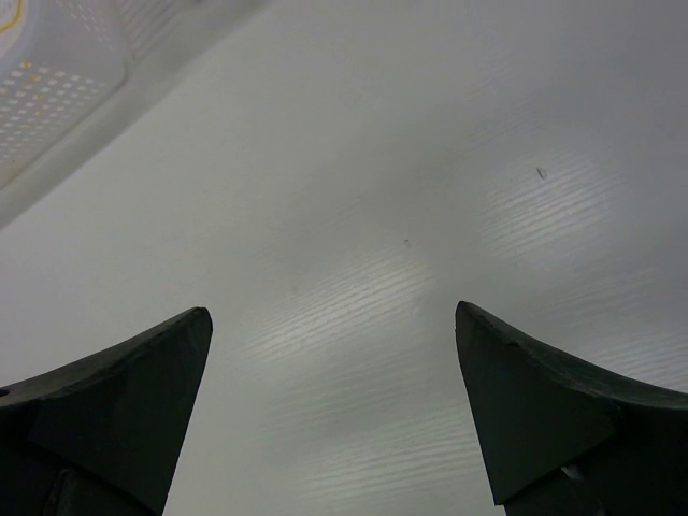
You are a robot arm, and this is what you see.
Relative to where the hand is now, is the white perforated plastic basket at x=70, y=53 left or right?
left

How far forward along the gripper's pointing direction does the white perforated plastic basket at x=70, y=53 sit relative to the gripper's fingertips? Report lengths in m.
about 0.245 m

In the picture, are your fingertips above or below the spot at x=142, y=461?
above

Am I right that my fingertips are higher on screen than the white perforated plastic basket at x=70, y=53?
no

